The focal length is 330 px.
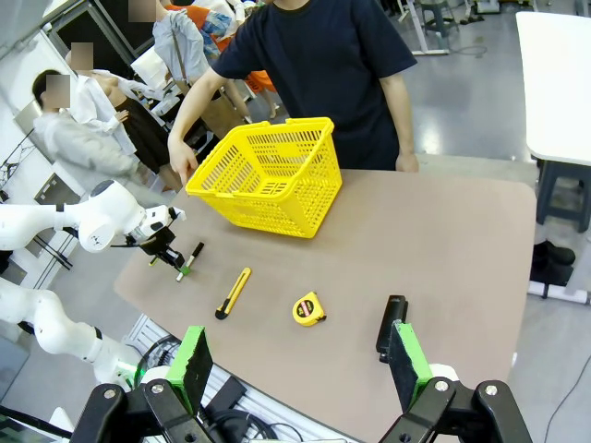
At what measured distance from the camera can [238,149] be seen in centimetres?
95.0

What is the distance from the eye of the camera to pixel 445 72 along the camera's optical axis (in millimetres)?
2604

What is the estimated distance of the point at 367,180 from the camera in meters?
0.838

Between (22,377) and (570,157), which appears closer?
(570,157)

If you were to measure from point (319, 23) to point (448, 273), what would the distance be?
641mm

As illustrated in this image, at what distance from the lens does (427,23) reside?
3225 millimetres

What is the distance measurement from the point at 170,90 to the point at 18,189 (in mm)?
2153

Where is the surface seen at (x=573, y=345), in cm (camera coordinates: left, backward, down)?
(-118.0, -100.4, 49.2)

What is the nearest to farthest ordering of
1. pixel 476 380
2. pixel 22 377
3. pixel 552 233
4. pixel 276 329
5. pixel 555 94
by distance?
pixel 476 380 → pixel 276 329 → pixel 555 94 → pixel 552 233 → pixel 22 377

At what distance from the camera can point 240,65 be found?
0.917 metres

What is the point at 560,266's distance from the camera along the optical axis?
46.03 inches

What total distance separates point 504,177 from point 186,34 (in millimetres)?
2143

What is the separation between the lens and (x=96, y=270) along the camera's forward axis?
2.996 meters

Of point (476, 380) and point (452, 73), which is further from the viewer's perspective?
point (452, 73)

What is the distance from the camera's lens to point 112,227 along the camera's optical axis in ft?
2.366

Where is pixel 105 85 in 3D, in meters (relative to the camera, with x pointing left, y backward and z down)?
(1.522, -2.222, -1.158)

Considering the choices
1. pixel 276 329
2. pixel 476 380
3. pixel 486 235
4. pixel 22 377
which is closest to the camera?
pixel 476 380

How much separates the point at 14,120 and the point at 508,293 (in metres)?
4.430

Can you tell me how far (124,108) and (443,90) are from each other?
102.00 inches

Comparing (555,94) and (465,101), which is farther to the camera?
(465,101)

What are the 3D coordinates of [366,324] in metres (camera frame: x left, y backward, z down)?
(-0.132, -0.601, 0.177)

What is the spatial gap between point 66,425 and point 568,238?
2302mm

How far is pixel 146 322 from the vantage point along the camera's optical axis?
1097 millimetres
